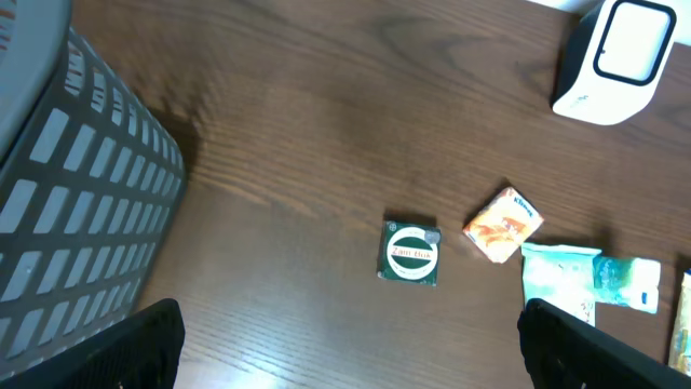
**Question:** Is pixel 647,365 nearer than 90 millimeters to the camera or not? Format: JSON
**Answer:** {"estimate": true}

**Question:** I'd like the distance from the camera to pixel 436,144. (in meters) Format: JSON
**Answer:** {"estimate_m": 0.429}

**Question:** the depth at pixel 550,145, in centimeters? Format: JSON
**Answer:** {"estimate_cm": 43.8}

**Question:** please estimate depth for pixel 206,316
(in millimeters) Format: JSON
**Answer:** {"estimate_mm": 385}

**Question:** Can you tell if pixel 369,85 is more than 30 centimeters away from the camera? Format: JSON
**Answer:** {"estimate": true}

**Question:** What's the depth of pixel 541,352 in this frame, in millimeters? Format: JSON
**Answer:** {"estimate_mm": 82}

